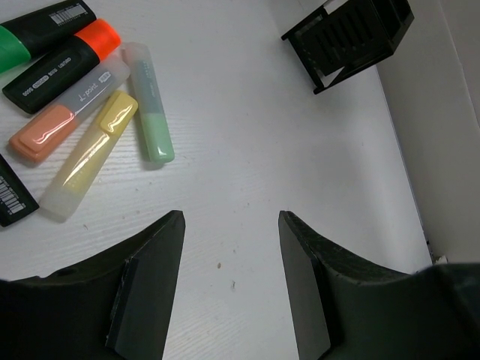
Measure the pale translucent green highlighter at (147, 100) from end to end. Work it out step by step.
Physical size: about 12.2 cm
Opposite edges: (134, 43), (163, 163)
Apparent size = sqrt((163 - 134)^2 + (163 - 43)^2) = 123 px
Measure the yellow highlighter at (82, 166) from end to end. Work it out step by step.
Physical size: about 11.5 cm
Opposite edges: (52, 213), (130, 96)
Apparent size = sqrt((130 - 52)^2 + (213 - 96)^2) = 141 px
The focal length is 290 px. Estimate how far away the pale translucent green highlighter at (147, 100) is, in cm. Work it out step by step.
Distance from the camera = focal length * physical size / apparent size = 290 * 12.2 / 123 = 28.8 cm
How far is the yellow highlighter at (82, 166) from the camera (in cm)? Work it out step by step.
Distance from the camera = focal length * physical size / apparent size = 290 * 11.5 / 141 = 23.7 cm
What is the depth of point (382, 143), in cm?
62.7
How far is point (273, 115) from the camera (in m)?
0.403
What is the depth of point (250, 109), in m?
0.376
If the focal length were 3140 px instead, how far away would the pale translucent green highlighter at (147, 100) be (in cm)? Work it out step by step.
Distance from the camera = focal length * physical size / apparent size = 3140 * 12.2 / 123 = 311.4 cm
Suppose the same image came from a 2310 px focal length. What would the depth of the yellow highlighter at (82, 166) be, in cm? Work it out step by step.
Distance from the camera = focal length * physical size / apparent size = 2310 * 11.5 / 141 = 188.4 cm
